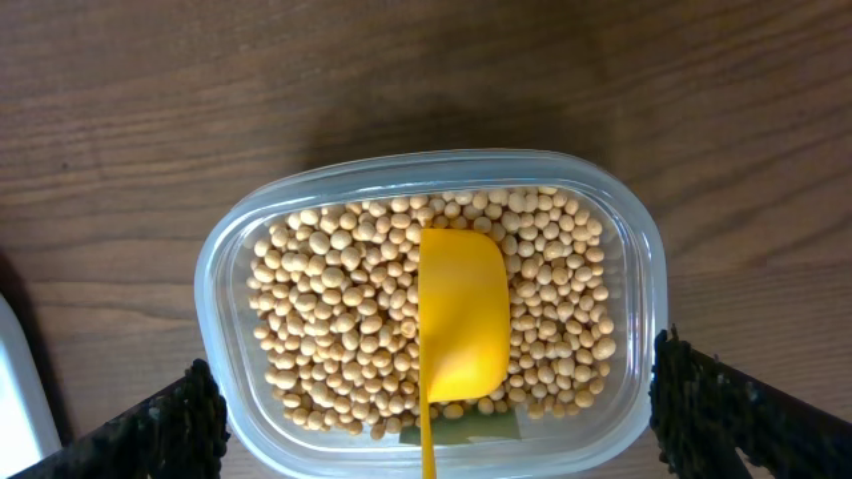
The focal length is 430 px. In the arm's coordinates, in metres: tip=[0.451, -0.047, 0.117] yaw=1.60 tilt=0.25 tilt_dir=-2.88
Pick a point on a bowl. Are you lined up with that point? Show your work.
Bowl: pixel (563, 446)
Where the gripper would land: (431, 310)
Offset right in the picture ≈ 0.049 m
Offset up in the picture ≈ -0.056 m
Picture right, in the arm's axes = (cos(yaw), sin(yaw)) = (cos(1.60), sin(1.60)) = (-0.029, 1.000)
Picture up, in the arm's axes = (-sin(yaw), cos(yaw)) = (-1.000, -0.029)
Move = offset right × picture right + offset up × picture up = 0.049 × (-0.029, 1.000) + (-0.056) × (-1.000, -0.029) = (0.055, 0.051) m
Target = tip + move = (0.451, -0.047) + (0.055, 0.051) = (0.506, 0.004) m
Distance to move = √(0.055² + 0.051²) = 0.075 m
Lined up (within 0.02 m)? 0.075 ≥ 0.02, so no
